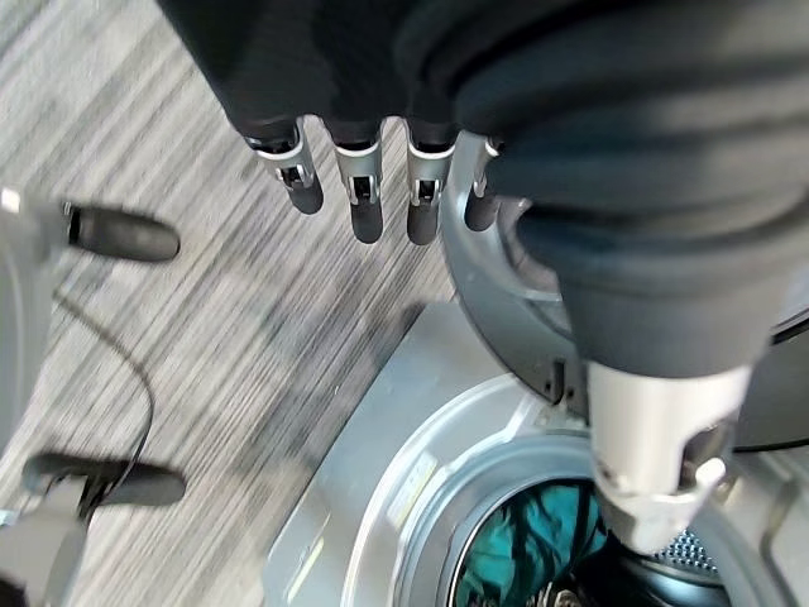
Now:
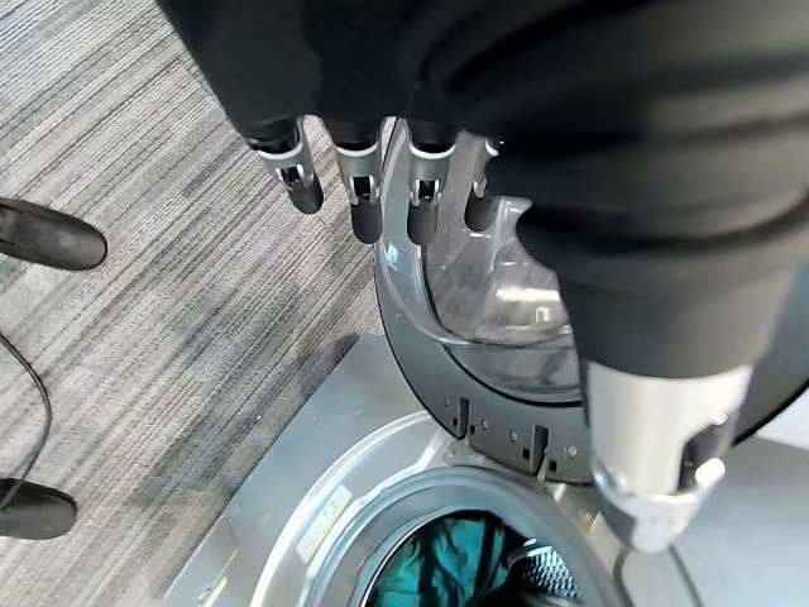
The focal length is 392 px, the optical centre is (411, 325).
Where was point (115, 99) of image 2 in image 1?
[166, 88]
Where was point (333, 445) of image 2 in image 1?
[411, 414]
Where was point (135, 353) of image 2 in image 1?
[219, 336]
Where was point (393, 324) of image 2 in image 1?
[467, 285]
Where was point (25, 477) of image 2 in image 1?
[137, 457]
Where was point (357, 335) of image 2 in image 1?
[422, 303]
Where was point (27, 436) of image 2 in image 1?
[134, 421]
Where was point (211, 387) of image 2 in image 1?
[290, 363]
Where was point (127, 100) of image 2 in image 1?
[177, 87]
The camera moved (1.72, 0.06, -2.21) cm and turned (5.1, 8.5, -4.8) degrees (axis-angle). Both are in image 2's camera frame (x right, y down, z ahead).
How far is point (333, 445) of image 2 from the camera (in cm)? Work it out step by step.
Same point in image 1: (411, 414)
Lens distortion: small
Corrected for the turn = (411, 414) rotated by (-5.1, -8.5, 4.8) degrees = (342, 450)
Disparity in x = 342 − 333 = 9 px, too small to triangulate
Depth ≈ 53.0 cm
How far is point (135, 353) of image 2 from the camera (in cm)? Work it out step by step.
Same point in image 1: (219, 336)
Lens distortion: small
Corrected for the turn = (219, 336) rotated by (-5.1, -8.5, 4.8) degrees = (138, 353)
Disparity in x = 138 − 135 = 3 px, too small to triangulate
Depth ≈ 52.3 cm
